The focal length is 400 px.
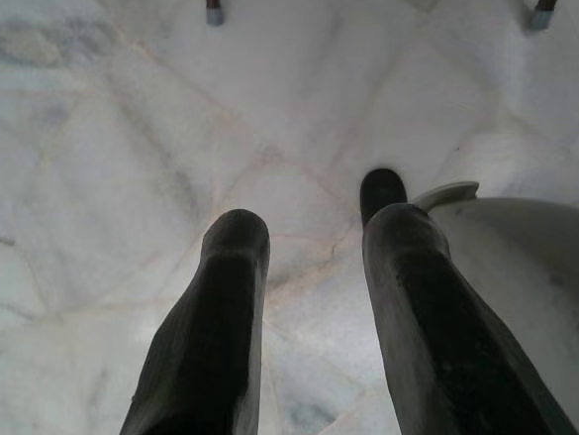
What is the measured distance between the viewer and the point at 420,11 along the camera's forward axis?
1.835ft

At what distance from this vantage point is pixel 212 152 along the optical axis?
23.92 inches

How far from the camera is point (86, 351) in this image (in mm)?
688

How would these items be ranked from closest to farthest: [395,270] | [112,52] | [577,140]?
[395,270], [577,140], [112,52]

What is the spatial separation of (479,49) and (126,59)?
521 mm

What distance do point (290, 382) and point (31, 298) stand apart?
469 millimetres

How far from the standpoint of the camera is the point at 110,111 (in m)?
0.624

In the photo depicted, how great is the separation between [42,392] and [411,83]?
805 mm

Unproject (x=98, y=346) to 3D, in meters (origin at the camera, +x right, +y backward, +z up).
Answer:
(-0.325, -0.683, -0.219)

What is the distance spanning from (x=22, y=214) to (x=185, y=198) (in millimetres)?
296

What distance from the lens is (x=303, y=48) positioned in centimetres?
58.4

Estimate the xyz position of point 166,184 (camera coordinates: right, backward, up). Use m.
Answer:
(-0.191, -0.625, 0.051)

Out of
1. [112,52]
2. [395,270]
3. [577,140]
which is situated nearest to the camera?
[395,270]

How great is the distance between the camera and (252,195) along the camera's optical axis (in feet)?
1.994

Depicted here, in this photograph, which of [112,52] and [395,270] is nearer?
[395,270]

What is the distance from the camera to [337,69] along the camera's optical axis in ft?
1.878

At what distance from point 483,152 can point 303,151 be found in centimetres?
25.2

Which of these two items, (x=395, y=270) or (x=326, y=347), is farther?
(x=326, y=347)

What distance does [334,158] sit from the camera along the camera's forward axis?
58.4cm

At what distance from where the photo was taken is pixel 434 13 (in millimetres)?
558

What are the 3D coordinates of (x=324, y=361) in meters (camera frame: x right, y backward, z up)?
(0.053, -0.625, -0.222)

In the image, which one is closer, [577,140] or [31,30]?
[577,140]

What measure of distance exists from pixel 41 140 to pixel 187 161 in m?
0.255
